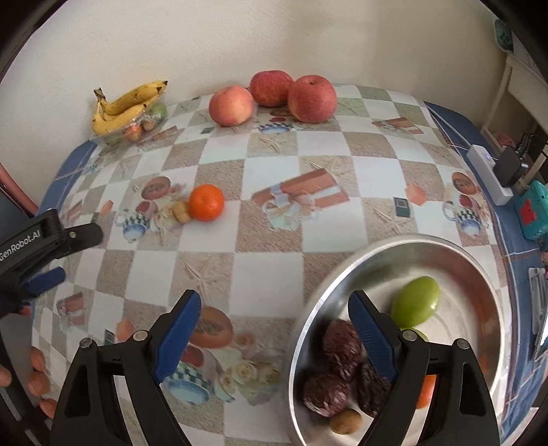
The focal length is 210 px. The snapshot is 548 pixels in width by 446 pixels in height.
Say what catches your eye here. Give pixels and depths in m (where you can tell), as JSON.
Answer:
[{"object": "green fruit", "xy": [415, 301], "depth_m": 0.132}, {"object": "small brown fruit", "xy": [181, 211], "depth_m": 0.208}, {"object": "tangerine", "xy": [206, 202], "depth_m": 0.198}, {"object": "clear container", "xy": [137, 132]}, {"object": "checkered tablecloth", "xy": [267, 274], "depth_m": 0.189}, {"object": "metal bowl", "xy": [465, 286]}]

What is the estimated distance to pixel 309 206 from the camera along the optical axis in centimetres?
21.3

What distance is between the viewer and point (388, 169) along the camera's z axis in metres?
0.22

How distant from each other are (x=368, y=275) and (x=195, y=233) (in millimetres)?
175

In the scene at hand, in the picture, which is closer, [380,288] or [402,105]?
[380,288]

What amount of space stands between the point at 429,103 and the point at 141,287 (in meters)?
0.64

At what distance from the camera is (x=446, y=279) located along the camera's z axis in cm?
15.4

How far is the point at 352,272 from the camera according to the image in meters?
0.15

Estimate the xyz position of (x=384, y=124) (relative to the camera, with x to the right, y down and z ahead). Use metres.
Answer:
(0.185, -0.186, 0.278)

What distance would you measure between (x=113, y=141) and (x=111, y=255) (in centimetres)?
29.6

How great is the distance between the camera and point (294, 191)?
0.728 feet

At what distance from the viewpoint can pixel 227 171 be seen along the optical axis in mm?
245

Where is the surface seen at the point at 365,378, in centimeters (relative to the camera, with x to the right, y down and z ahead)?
(6.8, 10.4, 11.7)

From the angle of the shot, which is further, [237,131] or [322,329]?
[237,131]

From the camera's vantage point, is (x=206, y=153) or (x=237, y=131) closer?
(x=206, y=153)

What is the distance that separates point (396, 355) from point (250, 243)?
0.536 feet

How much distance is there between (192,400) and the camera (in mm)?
137

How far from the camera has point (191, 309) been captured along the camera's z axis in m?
0.10
